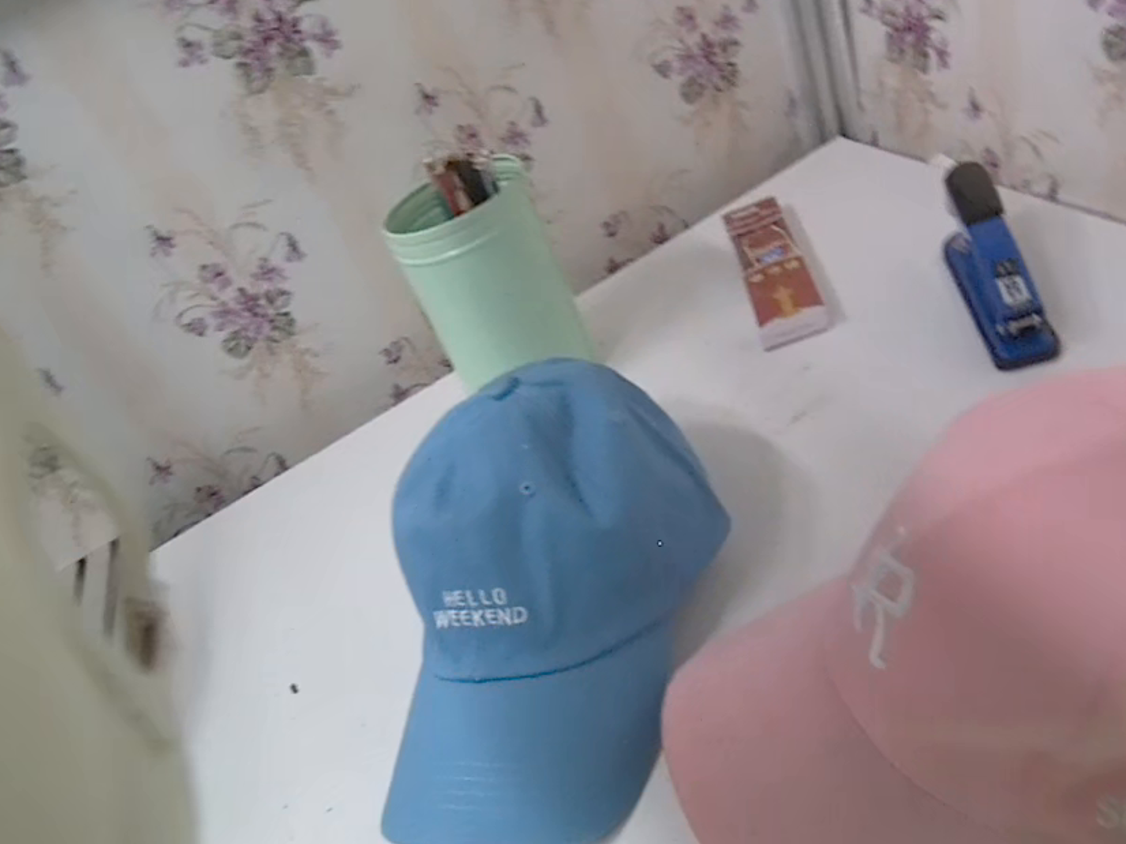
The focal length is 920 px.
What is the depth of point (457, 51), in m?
0.749
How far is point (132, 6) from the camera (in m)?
0.653
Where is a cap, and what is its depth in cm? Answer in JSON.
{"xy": [540, 535], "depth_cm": 43.8}
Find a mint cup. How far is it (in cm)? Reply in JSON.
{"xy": [490, 282], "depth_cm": 62.2}
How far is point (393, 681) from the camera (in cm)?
54.2
